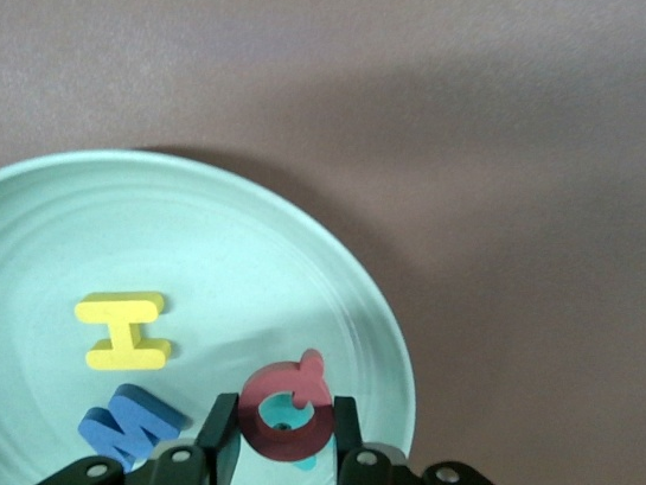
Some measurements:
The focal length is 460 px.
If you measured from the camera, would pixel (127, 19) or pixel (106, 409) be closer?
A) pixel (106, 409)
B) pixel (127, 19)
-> B
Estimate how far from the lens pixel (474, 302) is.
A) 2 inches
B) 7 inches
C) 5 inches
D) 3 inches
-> B
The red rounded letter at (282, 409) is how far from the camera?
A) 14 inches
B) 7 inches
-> B
